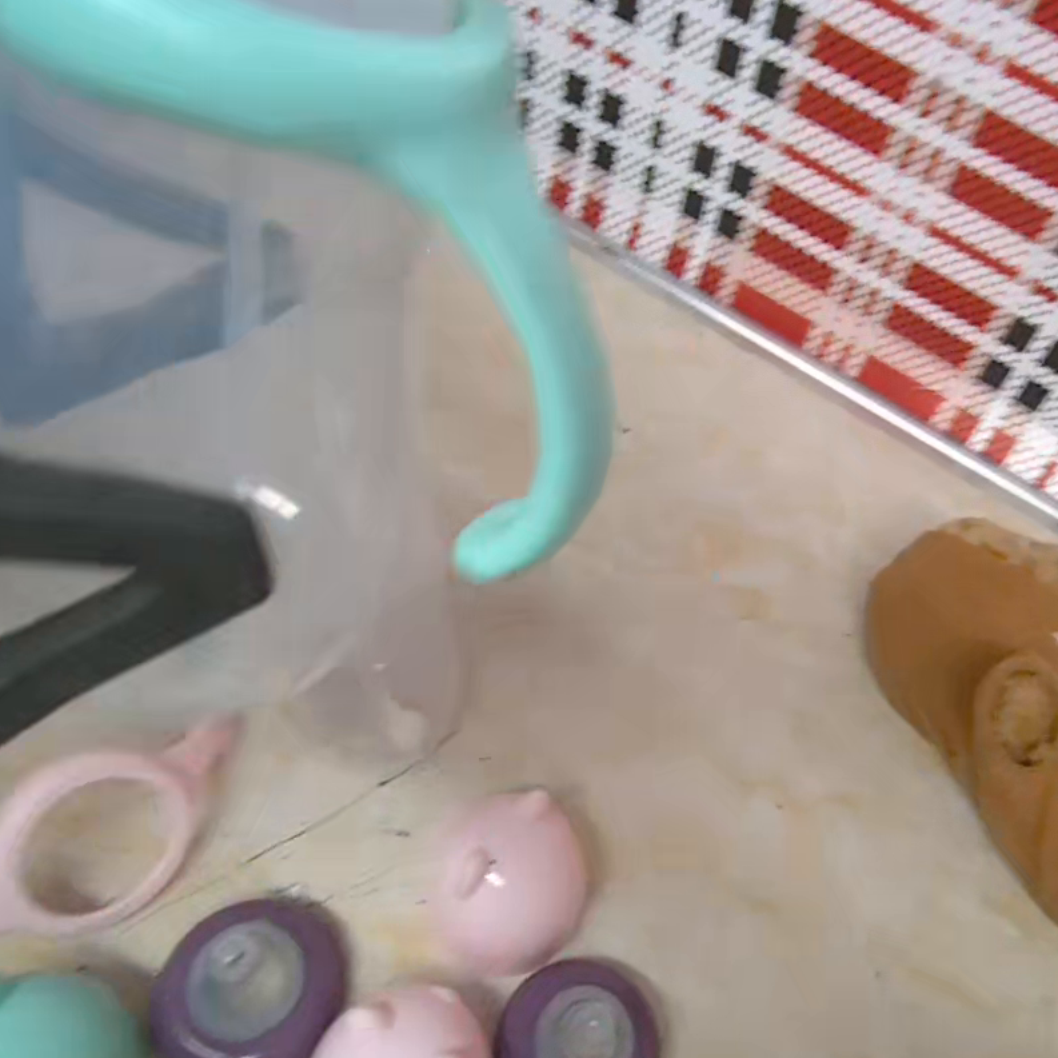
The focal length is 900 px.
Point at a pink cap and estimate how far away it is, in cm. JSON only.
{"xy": [508, 898], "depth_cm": 35.7}
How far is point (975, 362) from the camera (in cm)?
65.8
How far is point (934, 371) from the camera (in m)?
0.677
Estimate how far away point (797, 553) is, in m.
0.567
